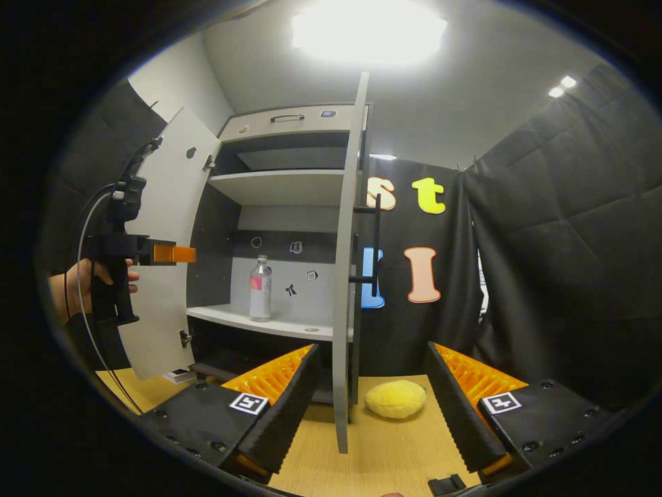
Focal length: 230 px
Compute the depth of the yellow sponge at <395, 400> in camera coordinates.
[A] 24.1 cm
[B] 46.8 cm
[B] 46.8 cm
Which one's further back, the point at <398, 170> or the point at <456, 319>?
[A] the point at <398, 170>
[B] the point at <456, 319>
[A] the point at <398, 170>
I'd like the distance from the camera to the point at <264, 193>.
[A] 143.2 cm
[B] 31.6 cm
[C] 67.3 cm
[C] 67.3 cm
